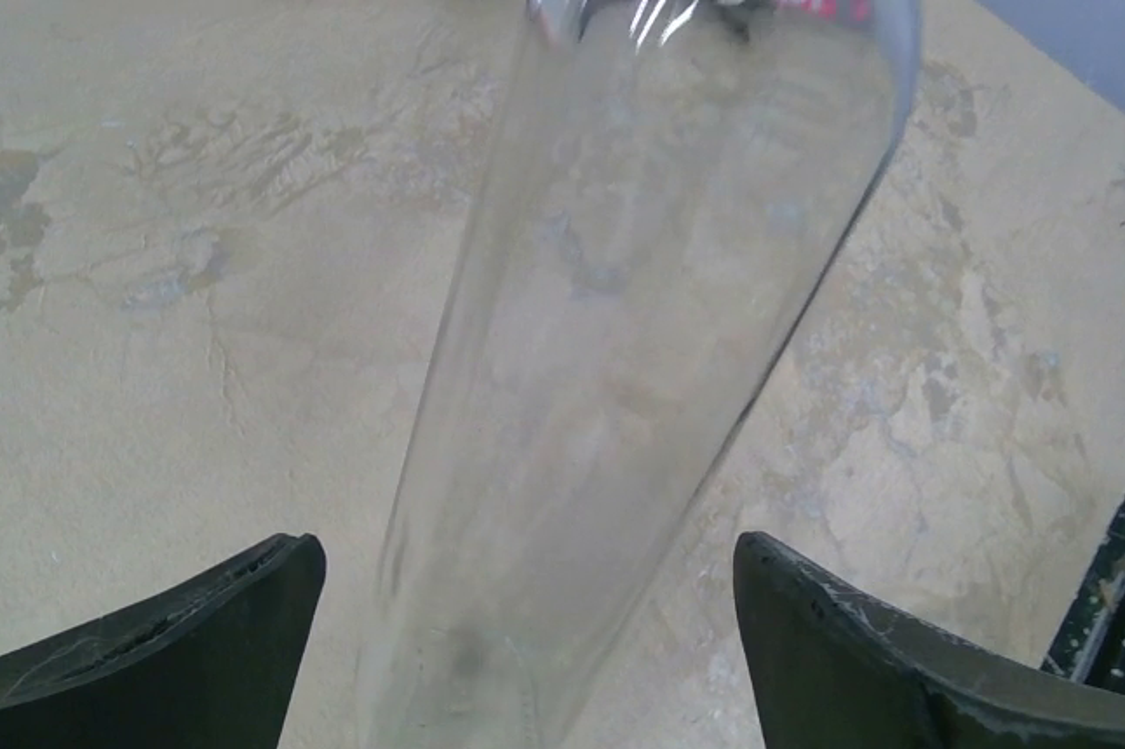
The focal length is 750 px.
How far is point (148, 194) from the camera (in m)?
0.30
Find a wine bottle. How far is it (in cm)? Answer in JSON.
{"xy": [596, 349], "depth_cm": 31.3}
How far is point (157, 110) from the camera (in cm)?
31.4
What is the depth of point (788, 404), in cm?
32.4
